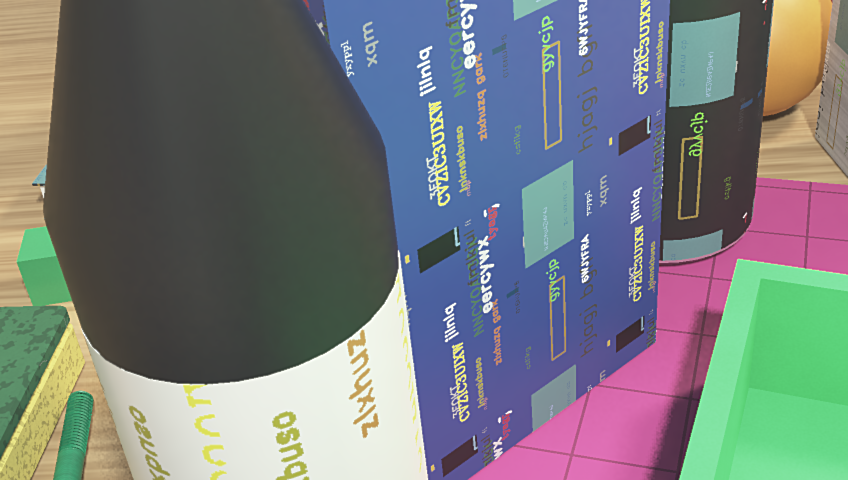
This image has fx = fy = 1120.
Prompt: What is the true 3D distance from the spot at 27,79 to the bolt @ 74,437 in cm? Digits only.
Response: 27.8

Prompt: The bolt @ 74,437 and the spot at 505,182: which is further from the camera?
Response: bolt @ 74,437

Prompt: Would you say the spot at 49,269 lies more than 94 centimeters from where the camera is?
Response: No

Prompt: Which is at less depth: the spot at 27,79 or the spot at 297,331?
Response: spot at 297,331

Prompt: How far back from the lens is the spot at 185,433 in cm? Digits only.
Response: 19.4

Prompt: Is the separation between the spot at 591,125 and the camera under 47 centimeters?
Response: Yes

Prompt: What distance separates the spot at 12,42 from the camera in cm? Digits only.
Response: 59.2

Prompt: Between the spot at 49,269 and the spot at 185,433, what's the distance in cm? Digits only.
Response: 21.9

